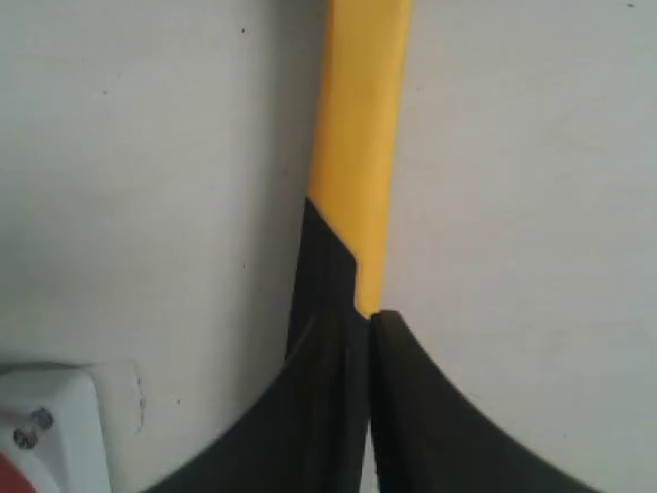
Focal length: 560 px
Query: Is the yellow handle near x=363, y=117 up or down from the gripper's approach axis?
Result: It's up in the gripper's frame.
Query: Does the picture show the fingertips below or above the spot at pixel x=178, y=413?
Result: The fingertips appear above the spot at pixel x=178, y=413 in the picture.
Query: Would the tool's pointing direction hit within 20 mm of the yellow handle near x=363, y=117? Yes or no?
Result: no
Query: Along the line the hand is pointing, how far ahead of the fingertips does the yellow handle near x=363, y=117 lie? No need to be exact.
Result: The yellow handle near x=363, y=117: 6 cm.
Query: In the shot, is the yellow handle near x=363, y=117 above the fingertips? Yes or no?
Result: Yes.
